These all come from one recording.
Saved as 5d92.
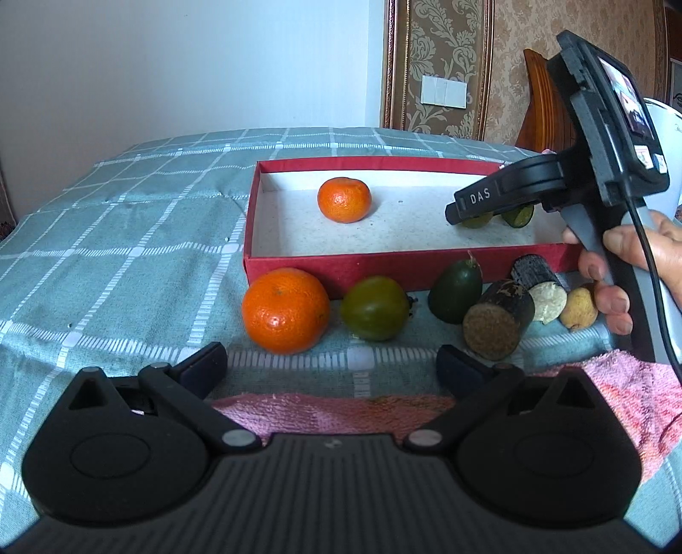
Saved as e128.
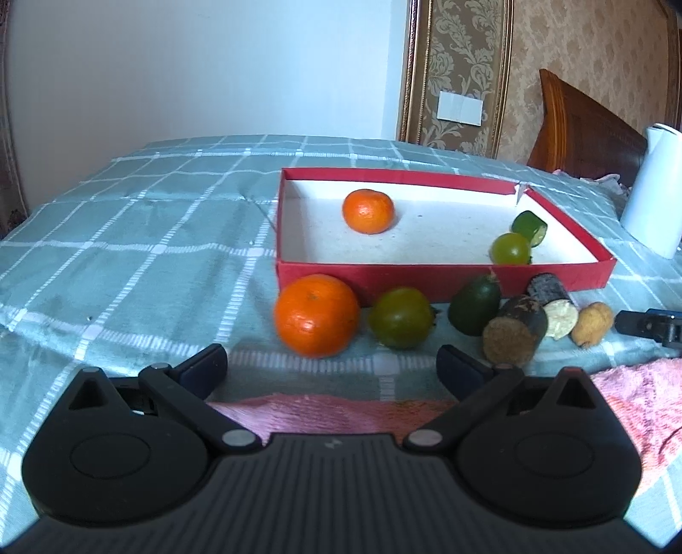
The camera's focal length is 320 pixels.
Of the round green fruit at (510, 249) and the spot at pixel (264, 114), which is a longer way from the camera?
spot at pixel (264, 114)

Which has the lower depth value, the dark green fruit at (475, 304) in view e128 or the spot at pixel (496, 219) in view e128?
dark green fruit at (475, 304) in view e128

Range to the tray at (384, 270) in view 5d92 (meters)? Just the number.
0.182

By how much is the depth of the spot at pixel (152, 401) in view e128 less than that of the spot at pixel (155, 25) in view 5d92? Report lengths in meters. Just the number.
0.480

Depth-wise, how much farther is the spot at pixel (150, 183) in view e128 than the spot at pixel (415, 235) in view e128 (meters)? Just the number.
0.093

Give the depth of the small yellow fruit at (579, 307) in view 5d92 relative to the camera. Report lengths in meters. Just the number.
0.159

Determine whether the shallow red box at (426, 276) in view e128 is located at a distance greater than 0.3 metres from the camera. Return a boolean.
False

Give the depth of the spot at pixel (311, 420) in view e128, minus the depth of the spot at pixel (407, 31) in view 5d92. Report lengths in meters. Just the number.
-0.562

